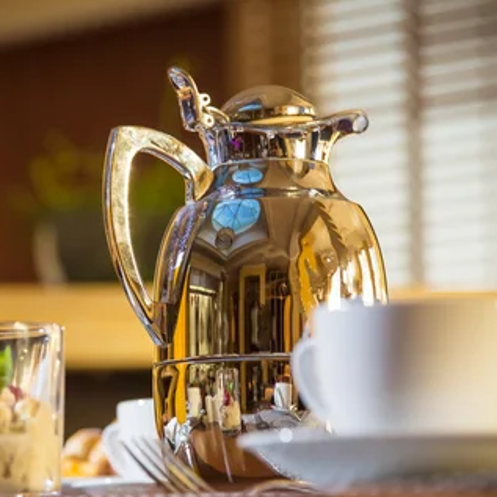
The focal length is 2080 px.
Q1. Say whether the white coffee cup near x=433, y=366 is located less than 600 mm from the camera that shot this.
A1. no

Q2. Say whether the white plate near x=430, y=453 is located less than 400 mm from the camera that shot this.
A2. no

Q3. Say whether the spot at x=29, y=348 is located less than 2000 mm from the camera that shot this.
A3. yes

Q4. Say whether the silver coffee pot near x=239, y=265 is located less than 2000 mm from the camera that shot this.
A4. yes

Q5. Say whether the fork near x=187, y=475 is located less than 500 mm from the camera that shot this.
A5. no

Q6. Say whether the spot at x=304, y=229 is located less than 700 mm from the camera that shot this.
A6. no

